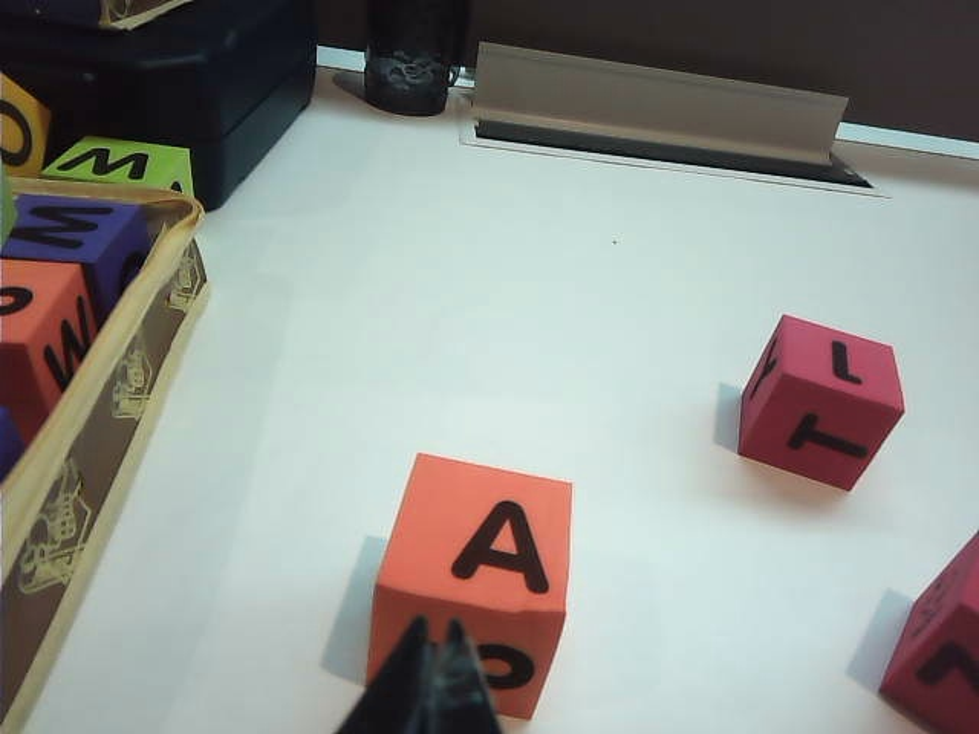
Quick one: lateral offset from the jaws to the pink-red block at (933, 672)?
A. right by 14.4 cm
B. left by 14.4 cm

A. right by 14.4 cm

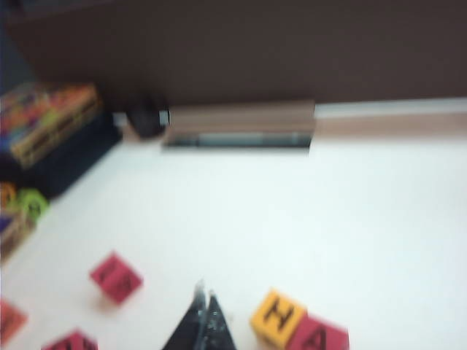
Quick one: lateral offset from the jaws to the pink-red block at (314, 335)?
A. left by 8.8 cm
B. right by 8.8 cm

B. right by 8.8 cm

